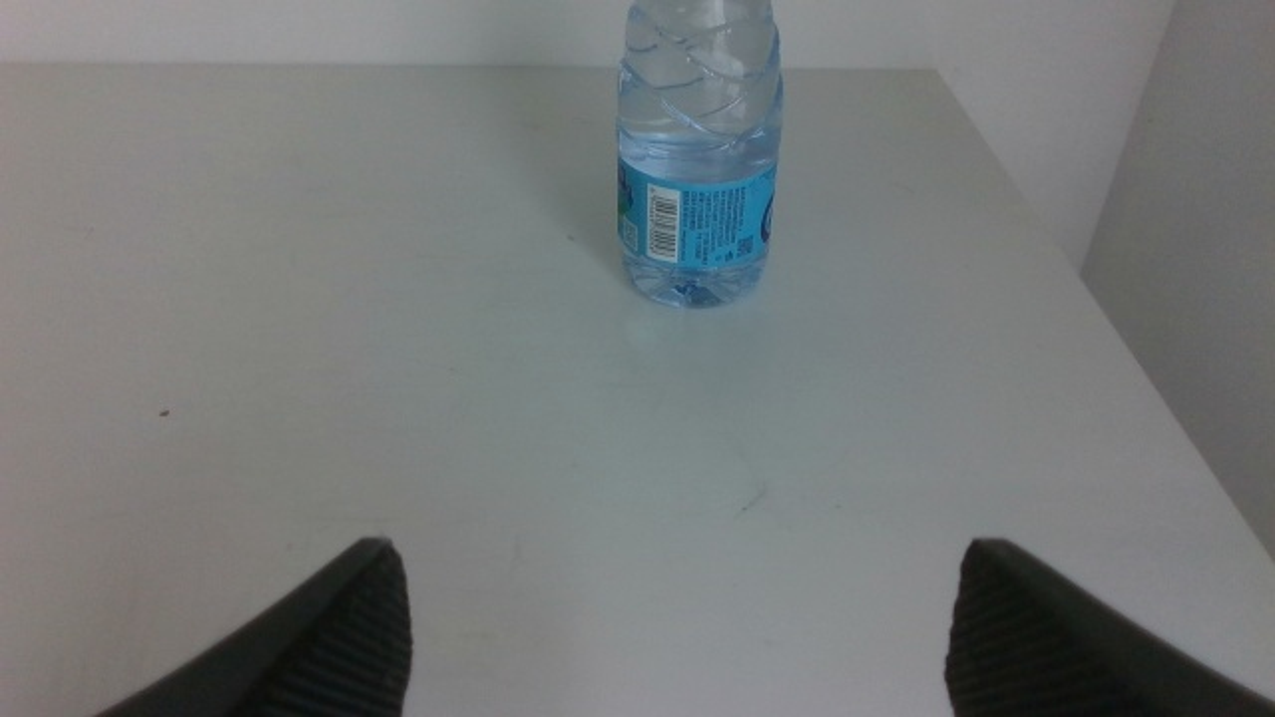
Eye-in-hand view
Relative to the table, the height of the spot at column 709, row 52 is 10 cm.
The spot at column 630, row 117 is 8 cm above the table.
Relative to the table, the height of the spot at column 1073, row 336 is 0 cm.
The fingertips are 12 cm off the table.
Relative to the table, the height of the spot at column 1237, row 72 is 3 cm.
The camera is 21 cm above the table.
